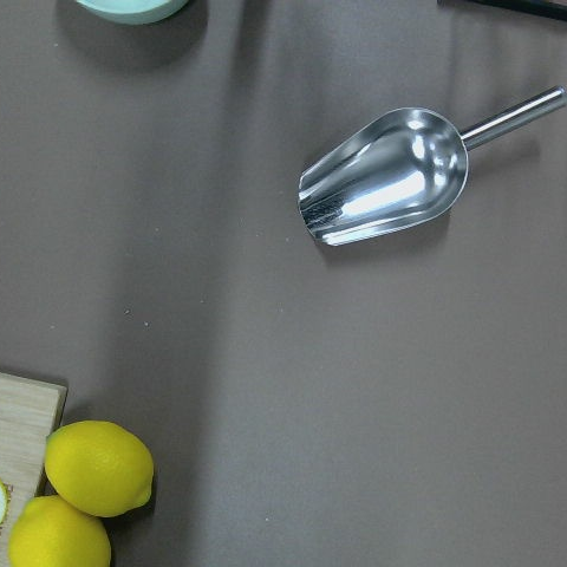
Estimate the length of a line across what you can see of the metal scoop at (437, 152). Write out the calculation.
Real size ≈ 24.2 cm
Endpoints: (304, 219), (564, 89)
Size in the image = sqrt((564 - 304)^2 + (219 - 89)^2) = 291 px
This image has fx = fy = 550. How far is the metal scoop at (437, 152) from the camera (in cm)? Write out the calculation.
Distance = focal length * real size / size in the image = 550 * 24.2 / 291 = 45.7 cm
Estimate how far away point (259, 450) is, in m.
0.479
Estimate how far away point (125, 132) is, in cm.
48.8
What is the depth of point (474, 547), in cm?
48.6
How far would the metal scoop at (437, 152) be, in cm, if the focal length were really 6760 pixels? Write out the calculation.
Distance = focal length * real size / size in the image = 6760 * 24.2 / 291 = 562.2 cm
